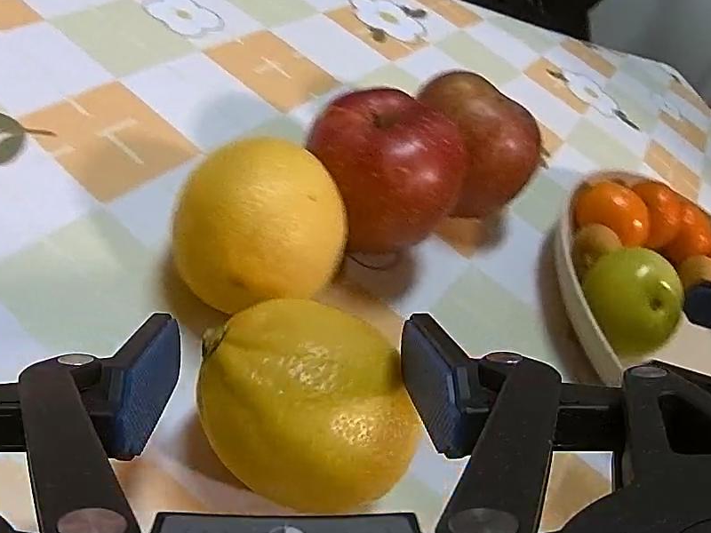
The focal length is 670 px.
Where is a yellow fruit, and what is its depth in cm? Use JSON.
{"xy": [258, 224], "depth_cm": 19.0}
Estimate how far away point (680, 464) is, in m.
0.064
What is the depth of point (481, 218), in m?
0.299
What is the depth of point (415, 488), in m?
0.191
